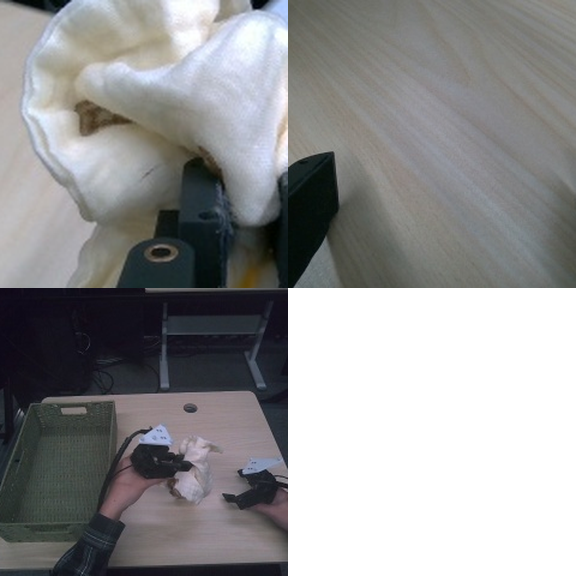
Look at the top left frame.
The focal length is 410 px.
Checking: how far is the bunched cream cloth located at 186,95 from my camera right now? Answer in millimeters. Roughly 92 mm.
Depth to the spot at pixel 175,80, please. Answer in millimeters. Around 94 mm.
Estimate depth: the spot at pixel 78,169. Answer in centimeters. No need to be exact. It's about 11 cm away.
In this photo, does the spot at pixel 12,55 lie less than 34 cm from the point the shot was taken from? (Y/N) N.
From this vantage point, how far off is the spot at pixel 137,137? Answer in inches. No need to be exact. It's about 5 in away.
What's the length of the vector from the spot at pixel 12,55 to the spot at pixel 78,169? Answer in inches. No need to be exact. Estimated: 15 in.
